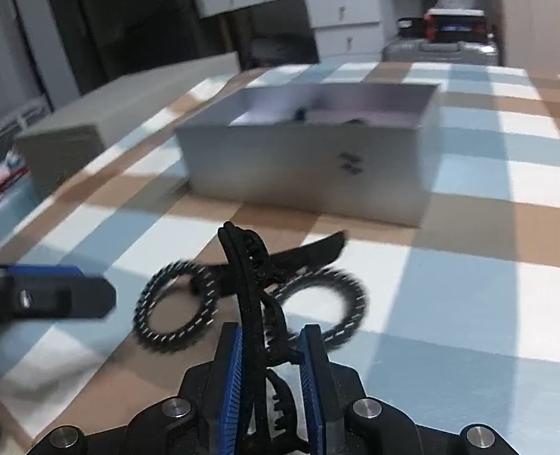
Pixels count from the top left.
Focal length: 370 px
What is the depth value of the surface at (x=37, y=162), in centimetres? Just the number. 67.3
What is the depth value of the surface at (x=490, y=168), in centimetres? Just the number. 25.6
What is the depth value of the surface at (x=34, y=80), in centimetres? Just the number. 261.4
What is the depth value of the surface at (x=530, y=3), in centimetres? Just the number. 105.5
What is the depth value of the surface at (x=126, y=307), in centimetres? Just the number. 21.0
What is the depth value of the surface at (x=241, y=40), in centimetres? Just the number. 208.6
